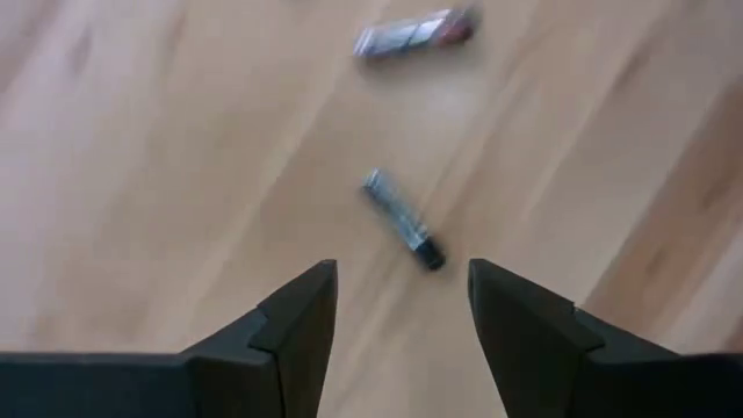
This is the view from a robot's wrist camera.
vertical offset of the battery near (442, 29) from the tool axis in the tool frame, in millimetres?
The up/down offset of the battery near (442, 29) from the tool axis, in the tool frame, is 72 millimetres up.
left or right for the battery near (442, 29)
The battery near (442, 29) lies to the gripper's right.
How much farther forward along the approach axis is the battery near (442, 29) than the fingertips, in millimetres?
Along the tool axis, the battery near (442, 29) sits beyond the tool tip by 59 millimetres.
